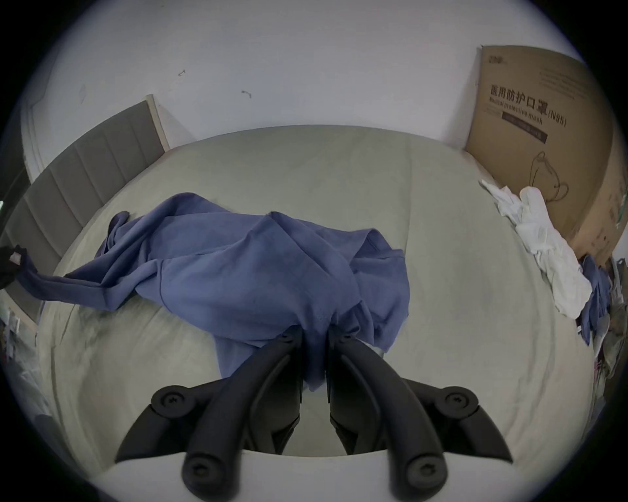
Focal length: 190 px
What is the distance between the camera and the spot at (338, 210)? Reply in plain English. I'd estimate 241 millimetres.
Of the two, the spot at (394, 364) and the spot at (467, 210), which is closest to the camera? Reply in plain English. Closer: the spot at (394, 364)
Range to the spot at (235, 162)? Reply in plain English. I'd estimate 389 millimetres.
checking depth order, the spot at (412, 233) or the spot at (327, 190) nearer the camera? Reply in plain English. The nearer one is the spot at (412, 233).
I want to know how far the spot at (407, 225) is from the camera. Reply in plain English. The spot at (407, 225) sits about 218 millimetres away.
